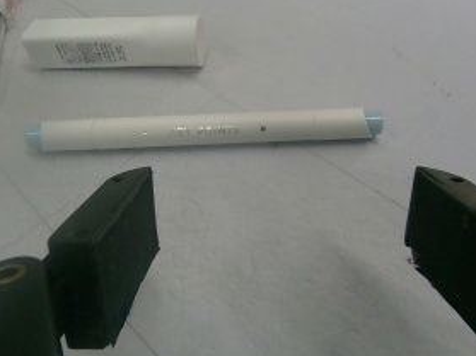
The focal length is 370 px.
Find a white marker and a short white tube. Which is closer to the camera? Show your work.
White marker: pixel (203, 126), depth ≈ 15.1 cm
Short white tube: pixel (116, 43), depth ≈ 17.8 cm
Comparison: 15.1 < 17.8
Answer: white marker
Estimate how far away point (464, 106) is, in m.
0.17
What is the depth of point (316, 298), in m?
0.12
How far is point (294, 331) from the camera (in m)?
0.11
